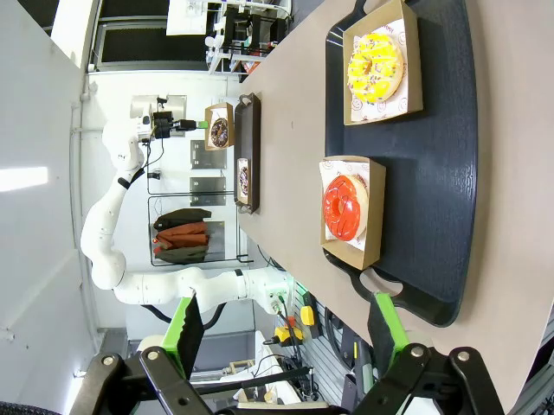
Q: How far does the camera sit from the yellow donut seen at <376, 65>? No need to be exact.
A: Approximately 0.34 m.
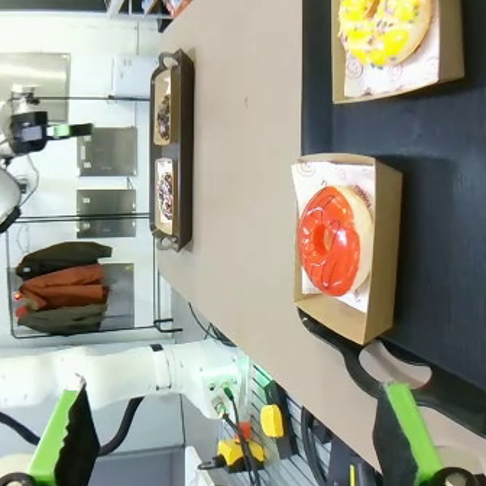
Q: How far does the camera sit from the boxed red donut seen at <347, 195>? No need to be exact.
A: Approximately 0.42 m.
